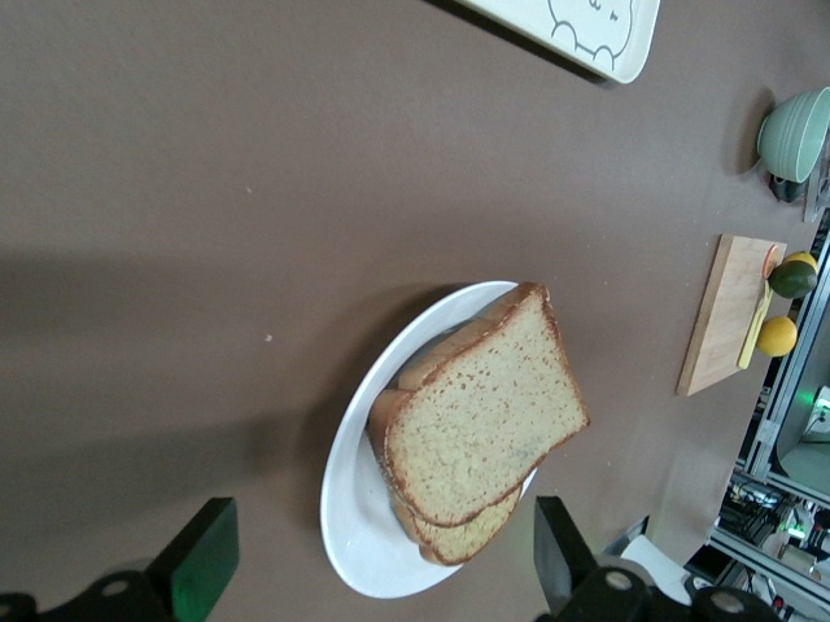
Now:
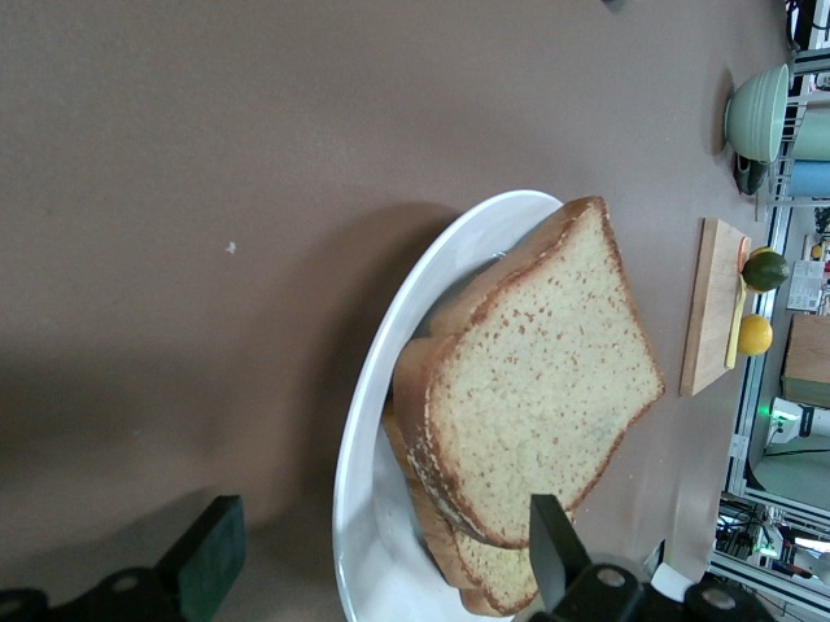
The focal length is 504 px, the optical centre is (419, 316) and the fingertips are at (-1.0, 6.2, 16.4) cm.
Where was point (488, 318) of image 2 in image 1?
[436, 380]
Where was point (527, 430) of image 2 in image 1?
[461, 453]
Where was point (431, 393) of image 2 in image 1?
[389, 430]
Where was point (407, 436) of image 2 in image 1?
[375, 452]
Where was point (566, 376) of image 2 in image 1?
[498, 416]
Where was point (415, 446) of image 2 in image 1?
[379, 460]
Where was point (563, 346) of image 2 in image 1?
[498, 395]
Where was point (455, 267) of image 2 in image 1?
[434, 328]
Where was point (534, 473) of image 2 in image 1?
[465, 480]
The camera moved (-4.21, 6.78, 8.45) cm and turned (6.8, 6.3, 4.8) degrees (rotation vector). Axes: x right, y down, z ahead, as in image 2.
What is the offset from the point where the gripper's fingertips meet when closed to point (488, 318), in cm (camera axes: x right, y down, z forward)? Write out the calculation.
In image 1: (436, 380)
Lens distortion: small
Without the rotation = (436, 380) rotated by (-6.8, -6.3, -4.8) degrees = (388, 443)
Shift in y = 443 − 318 = 125 px
Pixels from centre = 443 − 316 = 127 px
Depth = (focal length × move down − pixels from centre × move ahead) / shift = (504 × 6.78 − 127 × 8.45) / 125 = (3417.12 − 1073.15) / 125 = 2343.97 / 125 = 18.8 cm
Right of the camera = (x − centre x) × depth / focal length = (488 − 419) × 18.8 / 504 = 2.6 cm
Down from the camera = (y − centre y) × depth / focal length = (318 − 316) × 18.8 / 504 = 0.1 cm
Offset = (right, down, depth) − fingertips = (2.6, 0.1, 18.8) − (-1.0, 6.2, 16.4) = (3.6, -6.1, 2.4) cm
Between the fingers? no
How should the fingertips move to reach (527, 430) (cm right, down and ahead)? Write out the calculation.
In image 1: (461, 453)
Lens distortion: small
Without the rotation = (461, 453) rotated by (-6.8, -6.3, -4.8) degrees = (420, 517)
Shift in x = 420 − 527 = -107 px
Pixels from centre = 420 − 419 = 1 px
Depth = (focal length × move right − pixels from centre × move ahead) / shift = (504 × (-4.21) − 1 × 8.45) / (-107) = (-2121.84 − 8.45) / (-107) = -2130.29 / (-107) = 19.9 cm
Right of the camera = (x − centre x) × depth / focal length = (527 − 419) × 19.9 / 504 = 4.3 cm
Down from the camera = (y − centre y) × depth / focal length = (430 − 316) × 19.9 / 504 = 4.5 cm
Offset = (right, down, depth) − fingertips = (4.3, 4.5, 19.9) − (-1.0, 6.2, 16.4) = (5.3, -1.7, 3.5) cm
Between the fingers? no
